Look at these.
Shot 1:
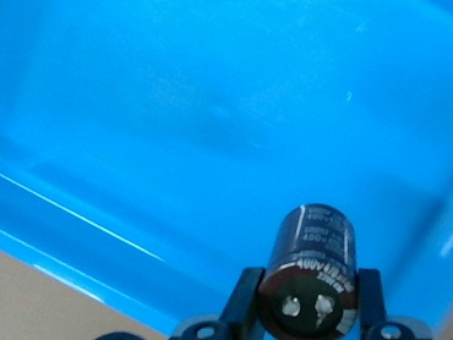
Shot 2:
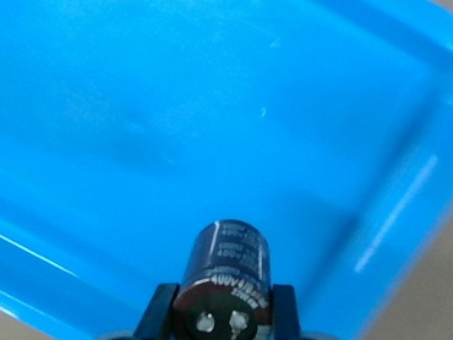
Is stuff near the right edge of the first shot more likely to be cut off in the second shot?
no

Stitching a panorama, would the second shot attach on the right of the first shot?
yes

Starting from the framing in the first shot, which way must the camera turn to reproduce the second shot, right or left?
right

